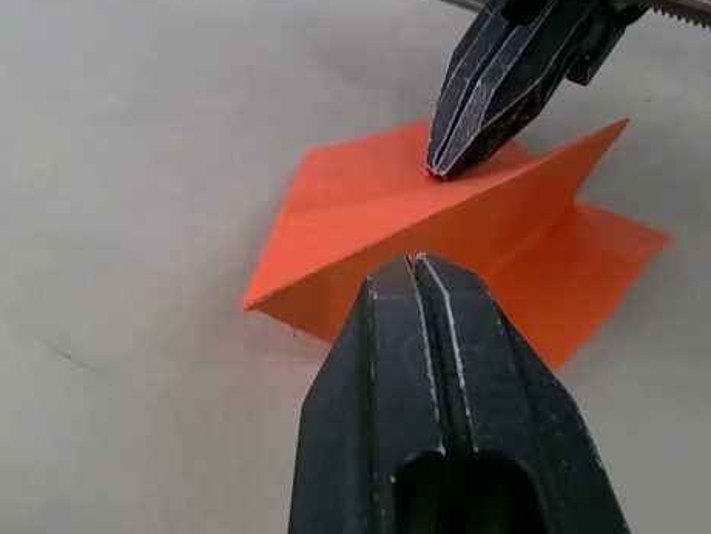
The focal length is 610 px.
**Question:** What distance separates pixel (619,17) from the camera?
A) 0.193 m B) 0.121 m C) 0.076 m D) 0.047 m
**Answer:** A

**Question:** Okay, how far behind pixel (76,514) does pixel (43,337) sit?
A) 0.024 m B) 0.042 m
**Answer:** A

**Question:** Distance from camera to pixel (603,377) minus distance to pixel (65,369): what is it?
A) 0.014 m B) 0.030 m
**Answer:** B

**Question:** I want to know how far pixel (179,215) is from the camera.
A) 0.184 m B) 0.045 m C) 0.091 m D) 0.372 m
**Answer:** A

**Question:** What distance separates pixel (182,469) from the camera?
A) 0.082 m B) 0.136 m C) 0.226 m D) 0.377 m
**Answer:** B

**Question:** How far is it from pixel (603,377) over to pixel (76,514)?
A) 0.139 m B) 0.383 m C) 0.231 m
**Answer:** A

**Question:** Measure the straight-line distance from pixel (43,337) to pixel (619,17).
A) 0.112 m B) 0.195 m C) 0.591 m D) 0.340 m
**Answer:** B

